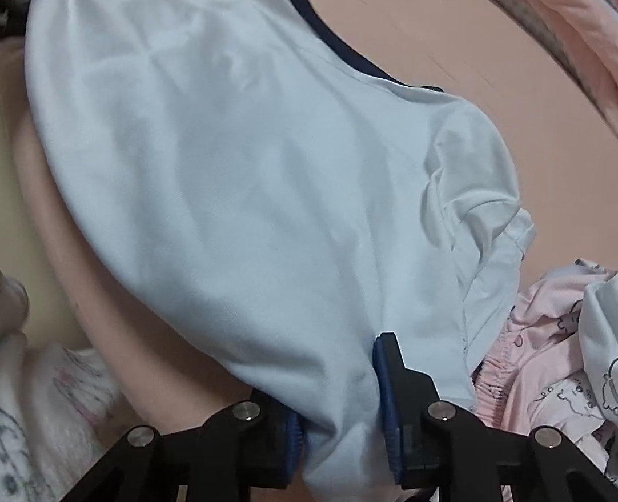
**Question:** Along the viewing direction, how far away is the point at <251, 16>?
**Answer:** Close to 19.9 centimeters.

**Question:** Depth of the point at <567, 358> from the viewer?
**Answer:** Somewhere near 14.5 centimeters.

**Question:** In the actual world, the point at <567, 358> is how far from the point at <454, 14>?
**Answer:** 49.7 centimeters or so.

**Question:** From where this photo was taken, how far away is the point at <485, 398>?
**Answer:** 14.7 centimeters.

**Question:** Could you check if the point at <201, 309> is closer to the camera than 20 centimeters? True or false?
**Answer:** true

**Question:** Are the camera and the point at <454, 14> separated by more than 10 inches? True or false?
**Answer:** true

